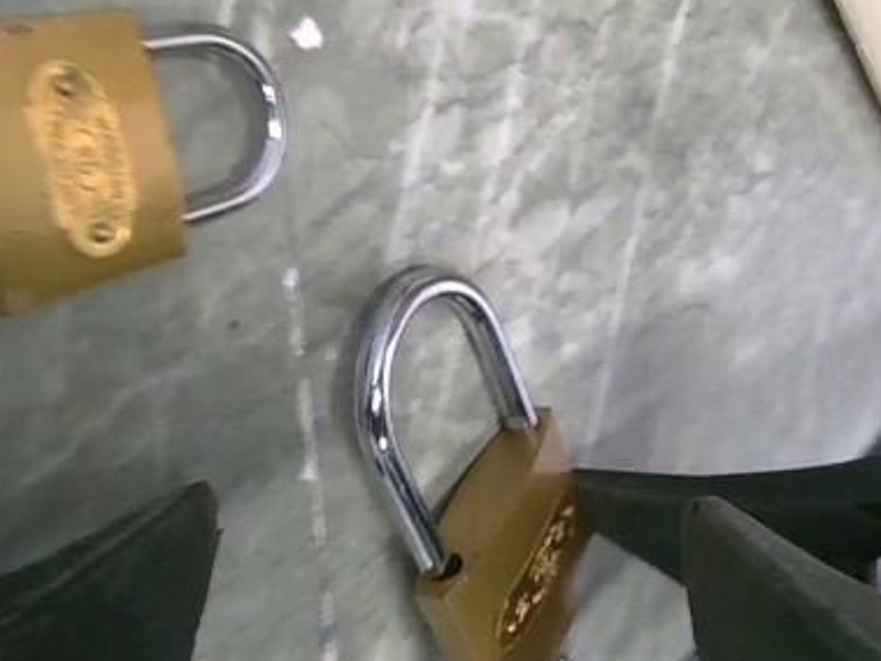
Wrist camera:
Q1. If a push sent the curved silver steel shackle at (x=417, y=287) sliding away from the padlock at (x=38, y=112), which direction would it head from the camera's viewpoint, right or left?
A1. right

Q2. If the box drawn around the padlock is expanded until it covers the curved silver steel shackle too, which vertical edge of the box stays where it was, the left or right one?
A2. left

